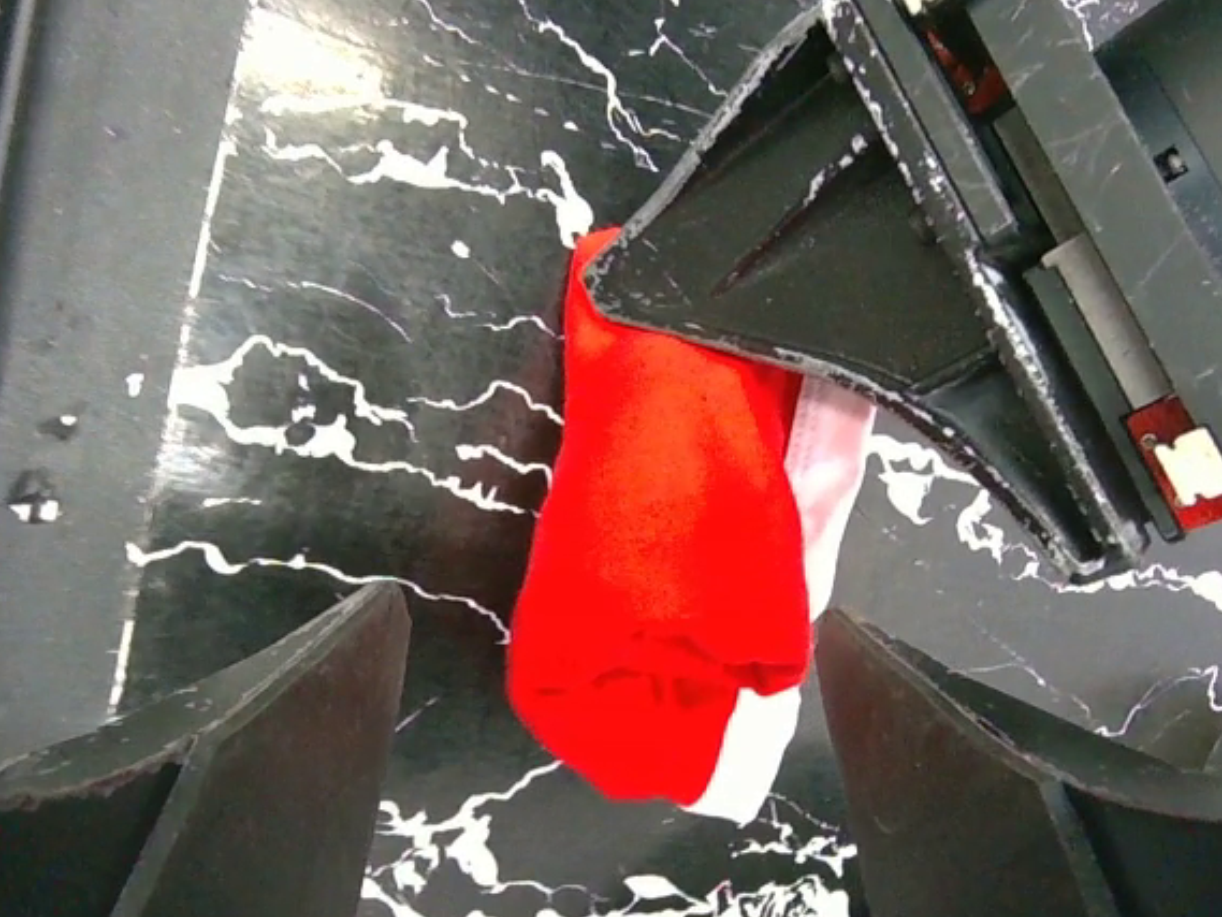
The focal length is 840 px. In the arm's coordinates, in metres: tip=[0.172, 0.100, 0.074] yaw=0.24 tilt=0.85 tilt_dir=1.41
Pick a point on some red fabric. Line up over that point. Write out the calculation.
Red fabric: pixel (662, 602)
Where the gripper would land: (583, 615)
Offset right in the image ≈ 0.014 m
Offset up in the image ≈ 0.002 m
Image right, in the arm's axes = (cos(yaw), sin(yaw)) = (cos(0.24), sin(0.24)) = (0.971, 0.238)
Image up, in the arm's axes = (-sin(yaw), cos(yaw)) = (-0.238, 0.971)
Move = offset right · image right + offset up · image up = 0.014 · (0.971, 0.238) + 0.002 · (-0.238, 0.971) = (0.013, 0.005) m
Goal = tip + move = (0.172, 0.100) + (0.013, 0.005) = (0.185, 0.105) m
Distance to move = √(0.013² + 0.005²) = 0.014 m
Already lined up (within 0.02 m)? 0.014 < 0.02, so yes
